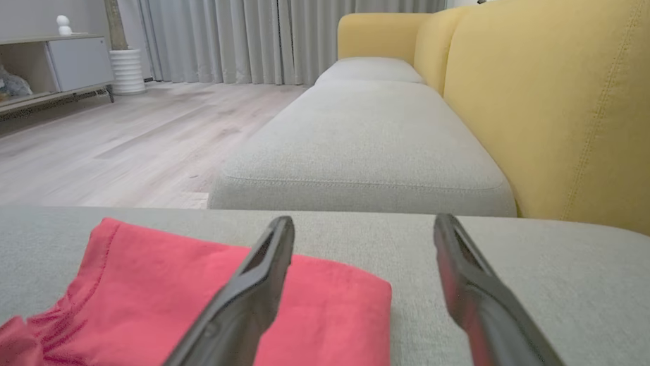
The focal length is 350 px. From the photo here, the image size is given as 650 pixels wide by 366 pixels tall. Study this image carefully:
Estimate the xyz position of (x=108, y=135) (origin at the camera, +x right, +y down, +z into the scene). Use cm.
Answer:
(-119.3, -26.4, 204.6)

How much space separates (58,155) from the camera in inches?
68.66

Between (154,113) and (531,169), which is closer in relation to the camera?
(531,169)

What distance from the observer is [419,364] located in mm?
208

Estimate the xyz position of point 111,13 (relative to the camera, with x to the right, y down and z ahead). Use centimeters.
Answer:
(-169.7, -134.7, 294.7)

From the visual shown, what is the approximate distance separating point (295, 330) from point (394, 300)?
0.097 metres

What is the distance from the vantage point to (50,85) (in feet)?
7.704

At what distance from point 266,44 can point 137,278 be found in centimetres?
362.8

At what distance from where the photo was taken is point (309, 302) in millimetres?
209

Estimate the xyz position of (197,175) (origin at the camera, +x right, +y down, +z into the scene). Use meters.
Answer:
(-0.521, -0.027, 1.487)

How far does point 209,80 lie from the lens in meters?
3.754

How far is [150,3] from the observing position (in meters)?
3.532

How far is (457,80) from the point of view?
4.050 feet

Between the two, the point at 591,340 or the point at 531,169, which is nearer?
the point at 591,340

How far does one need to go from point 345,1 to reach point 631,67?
3.278 metres

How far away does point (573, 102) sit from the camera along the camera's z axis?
477 millimetres

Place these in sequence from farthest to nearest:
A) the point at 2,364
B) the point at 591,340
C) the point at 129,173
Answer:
the point at 129,173 → the point at 591,340 → the point at 2,364

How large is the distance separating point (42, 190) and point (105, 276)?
1.476m

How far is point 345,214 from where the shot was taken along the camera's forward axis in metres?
0.416

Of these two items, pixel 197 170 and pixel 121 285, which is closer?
pixel 121 285

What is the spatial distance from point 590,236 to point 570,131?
18.9cm

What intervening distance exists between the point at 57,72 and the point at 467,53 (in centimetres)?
247.8

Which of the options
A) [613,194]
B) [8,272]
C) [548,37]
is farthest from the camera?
[548,37]
